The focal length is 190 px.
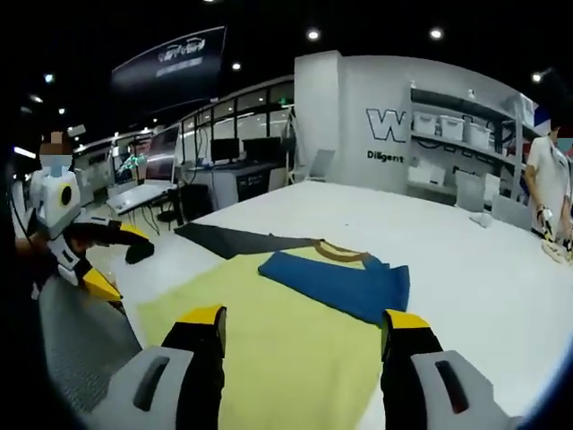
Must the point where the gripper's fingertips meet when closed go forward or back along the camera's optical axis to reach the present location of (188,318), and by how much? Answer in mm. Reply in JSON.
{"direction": "back", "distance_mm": 50}

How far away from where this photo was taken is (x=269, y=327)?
242 mm

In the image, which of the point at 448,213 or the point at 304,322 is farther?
the point at 448,213

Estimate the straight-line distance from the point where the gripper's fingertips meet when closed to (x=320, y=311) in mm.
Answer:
166

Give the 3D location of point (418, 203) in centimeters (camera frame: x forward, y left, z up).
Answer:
(82.3, -61.8, 10.5)

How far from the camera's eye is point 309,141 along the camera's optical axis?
251.5 centimetres

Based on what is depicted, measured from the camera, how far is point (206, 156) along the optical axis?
15.132 feet

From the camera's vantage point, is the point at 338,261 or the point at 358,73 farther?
the point at 358,73

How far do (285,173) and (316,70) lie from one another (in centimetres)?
168.3

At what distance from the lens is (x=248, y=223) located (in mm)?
594

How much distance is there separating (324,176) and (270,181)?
2.583 ft

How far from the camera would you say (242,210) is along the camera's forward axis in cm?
70.5

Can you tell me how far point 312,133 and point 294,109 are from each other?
467mm

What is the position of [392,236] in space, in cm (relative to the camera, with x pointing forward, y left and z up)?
(50.7, -27.9, -3.4)

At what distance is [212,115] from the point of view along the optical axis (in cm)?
414.4

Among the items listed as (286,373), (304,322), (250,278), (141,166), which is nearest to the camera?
(286,373)

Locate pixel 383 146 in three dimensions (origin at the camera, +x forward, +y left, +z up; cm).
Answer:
(228.2, -119.6, 108.4)

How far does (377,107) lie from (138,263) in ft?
9.51

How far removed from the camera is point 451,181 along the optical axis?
1898mm

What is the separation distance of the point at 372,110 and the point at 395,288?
268.7 centimetres

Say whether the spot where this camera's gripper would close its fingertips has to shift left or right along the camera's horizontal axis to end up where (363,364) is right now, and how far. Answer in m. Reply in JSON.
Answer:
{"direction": "right", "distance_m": 0.072}

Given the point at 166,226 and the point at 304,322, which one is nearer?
the point at 304,322

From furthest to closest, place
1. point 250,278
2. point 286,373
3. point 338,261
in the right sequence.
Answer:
point 338,261 > point 250,278 > point 286,373

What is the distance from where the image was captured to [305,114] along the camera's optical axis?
7.859ft

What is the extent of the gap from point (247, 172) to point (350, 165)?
1.48 m

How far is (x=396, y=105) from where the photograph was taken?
195.7 cm

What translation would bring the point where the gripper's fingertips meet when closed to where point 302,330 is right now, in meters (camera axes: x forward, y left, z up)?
(0.110, 0.005, -0.094)
